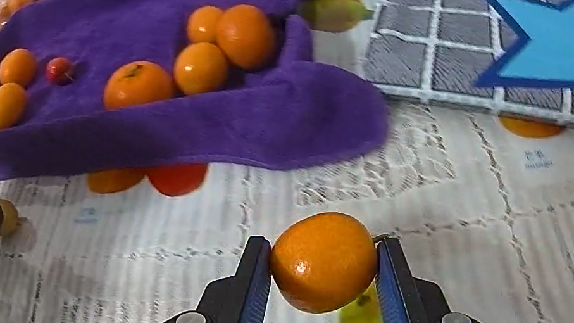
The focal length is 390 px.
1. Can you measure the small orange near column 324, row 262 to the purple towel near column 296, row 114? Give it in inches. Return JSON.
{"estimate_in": 3.5}
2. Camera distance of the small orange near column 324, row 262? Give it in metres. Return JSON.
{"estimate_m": 0.106}
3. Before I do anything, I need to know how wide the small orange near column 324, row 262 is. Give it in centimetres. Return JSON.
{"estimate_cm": 3.1}
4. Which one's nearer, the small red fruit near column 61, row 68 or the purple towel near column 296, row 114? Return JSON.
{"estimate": "purple towel"}
